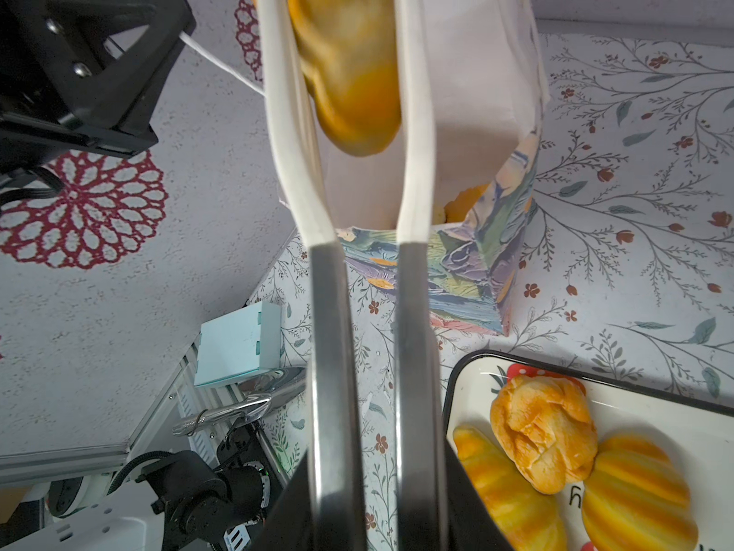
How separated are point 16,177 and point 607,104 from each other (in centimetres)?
54.8

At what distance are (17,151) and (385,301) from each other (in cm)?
35.7

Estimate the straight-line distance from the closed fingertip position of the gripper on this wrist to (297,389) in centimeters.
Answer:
39.6

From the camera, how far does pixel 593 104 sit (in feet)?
1.202

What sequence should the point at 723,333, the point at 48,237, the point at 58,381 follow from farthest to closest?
the point at 58,381 > the point at 48,237 > the point at 723,333

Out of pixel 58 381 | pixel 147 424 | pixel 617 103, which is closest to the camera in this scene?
pixel 617 103

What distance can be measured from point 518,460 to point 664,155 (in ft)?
1.096

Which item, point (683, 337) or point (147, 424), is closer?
point (683, 337)

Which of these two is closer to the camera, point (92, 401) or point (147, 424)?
point (92, 401)

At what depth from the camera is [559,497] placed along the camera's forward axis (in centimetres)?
28.1

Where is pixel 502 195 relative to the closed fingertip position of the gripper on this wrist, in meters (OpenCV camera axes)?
(0.059, -0.083, 0.044)

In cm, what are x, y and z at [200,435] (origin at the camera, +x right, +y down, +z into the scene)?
(-28.6, 25.6, 55.0)

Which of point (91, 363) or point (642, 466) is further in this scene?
point (91, 363)

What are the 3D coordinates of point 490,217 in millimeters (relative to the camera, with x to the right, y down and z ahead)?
(58, -26, 142)

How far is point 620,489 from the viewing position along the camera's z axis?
0.757 ft

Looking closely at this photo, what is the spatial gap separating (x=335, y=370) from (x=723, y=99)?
485 millimetres

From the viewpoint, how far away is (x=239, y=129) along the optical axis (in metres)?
0.512

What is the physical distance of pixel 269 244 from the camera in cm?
64.9

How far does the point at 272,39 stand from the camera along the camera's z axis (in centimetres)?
7.5

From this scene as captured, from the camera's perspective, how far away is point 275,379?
1.576 feet

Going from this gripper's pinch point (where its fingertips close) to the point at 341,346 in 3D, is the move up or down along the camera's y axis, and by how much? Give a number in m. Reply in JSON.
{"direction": "up", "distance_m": 0.034}

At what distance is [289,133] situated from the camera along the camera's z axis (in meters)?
0.071

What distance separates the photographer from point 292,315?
52.8 centimetres

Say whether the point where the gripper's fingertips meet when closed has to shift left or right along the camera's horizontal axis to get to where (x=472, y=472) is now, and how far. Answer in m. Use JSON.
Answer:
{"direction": "right", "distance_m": 0.097}

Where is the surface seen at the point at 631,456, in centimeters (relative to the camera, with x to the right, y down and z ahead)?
(21.3, 13.6, 24.0)

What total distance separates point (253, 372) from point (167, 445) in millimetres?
273

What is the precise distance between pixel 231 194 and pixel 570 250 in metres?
0.529
